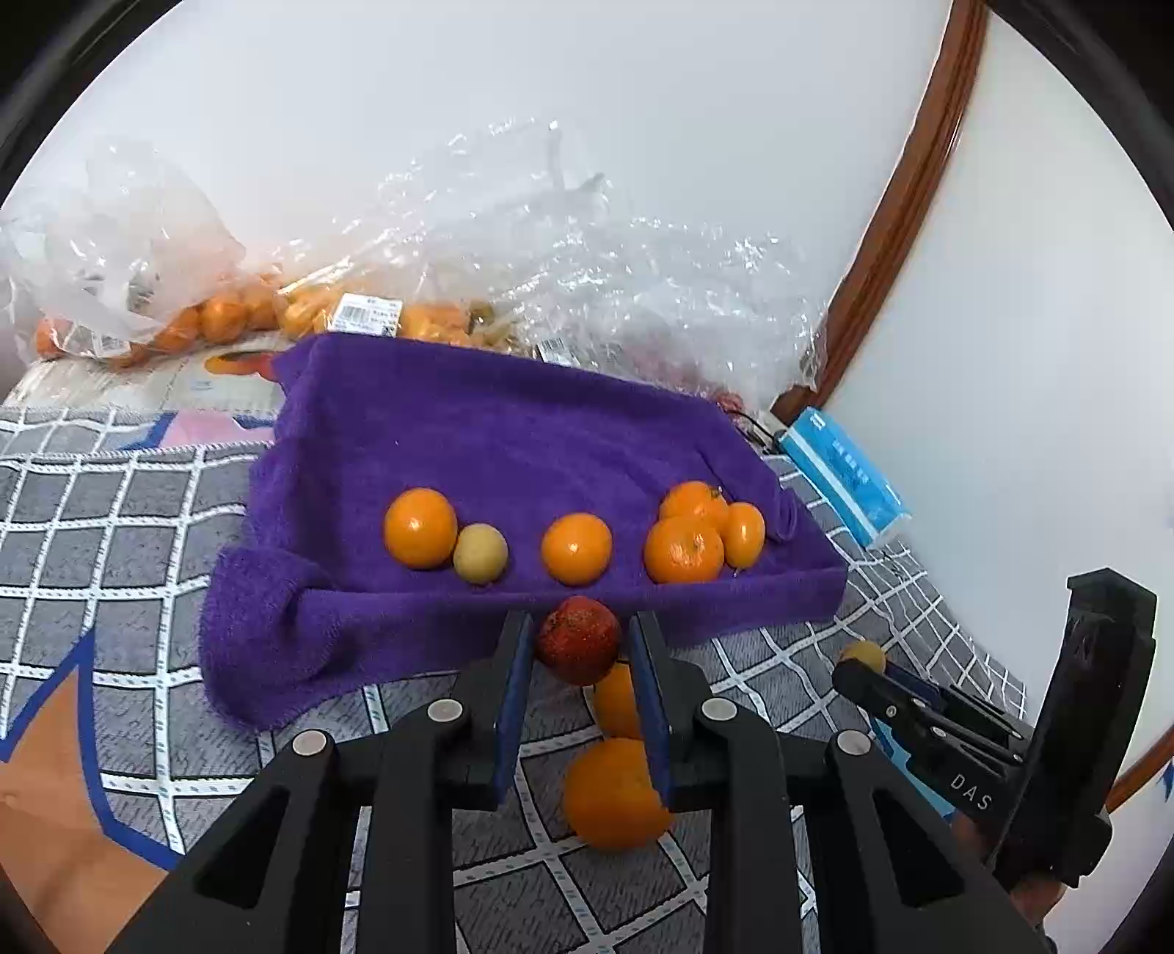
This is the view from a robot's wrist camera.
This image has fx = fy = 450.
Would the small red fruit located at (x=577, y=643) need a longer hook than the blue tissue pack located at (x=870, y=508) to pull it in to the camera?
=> No.
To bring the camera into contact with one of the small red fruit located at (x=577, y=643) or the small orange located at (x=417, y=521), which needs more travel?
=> The small orange.
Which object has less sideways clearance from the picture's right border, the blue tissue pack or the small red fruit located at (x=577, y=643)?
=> The blue tissue pack.
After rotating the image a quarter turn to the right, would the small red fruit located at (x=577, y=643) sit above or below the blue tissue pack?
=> Above.
